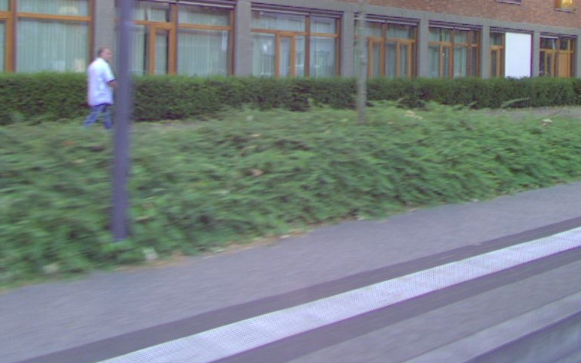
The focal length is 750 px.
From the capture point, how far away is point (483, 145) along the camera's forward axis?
8.03 metres

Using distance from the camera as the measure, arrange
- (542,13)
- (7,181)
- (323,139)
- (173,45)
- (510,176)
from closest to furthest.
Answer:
(7,181)
(323,139)
(510,176)
(173,45)
(542,13)

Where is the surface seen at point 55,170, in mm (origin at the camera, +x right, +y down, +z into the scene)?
(-1672, -71, 5232)

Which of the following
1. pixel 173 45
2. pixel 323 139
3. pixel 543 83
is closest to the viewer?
pixel 323 139

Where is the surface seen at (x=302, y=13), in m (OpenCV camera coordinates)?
(0.37, -4.97, 22.71)

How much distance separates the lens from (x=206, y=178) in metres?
6.17

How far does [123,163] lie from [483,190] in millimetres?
3739

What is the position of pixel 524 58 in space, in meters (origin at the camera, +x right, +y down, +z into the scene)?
(9.74, -4.99, 31.56)

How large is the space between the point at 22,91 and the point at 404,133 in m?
9.31

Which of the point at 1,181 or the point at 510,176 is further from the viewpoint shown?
the point at 510,176

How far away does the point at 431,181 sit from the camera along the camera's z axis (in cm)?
700

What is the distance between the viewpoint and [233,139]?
6.81 metres

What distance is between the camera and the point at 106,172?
4.85 m

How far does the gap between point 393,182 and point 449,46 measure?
22799 mm

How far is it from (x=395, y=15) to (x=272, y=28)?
5615 millimetres

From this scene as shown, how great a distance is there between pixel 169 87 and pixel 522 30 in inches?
776

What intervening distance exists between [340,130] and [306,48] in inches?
638

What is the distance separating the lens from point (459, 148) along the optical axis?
7570 millimetres

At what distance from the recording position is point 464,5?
91.9 ft

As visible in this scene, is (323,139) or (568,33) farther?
(568,33)

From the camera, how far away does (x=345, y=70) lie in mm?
23659

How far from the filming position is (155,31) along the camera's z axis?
61.1ft

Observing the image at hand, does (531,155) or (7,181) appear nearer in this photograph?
(7,181)
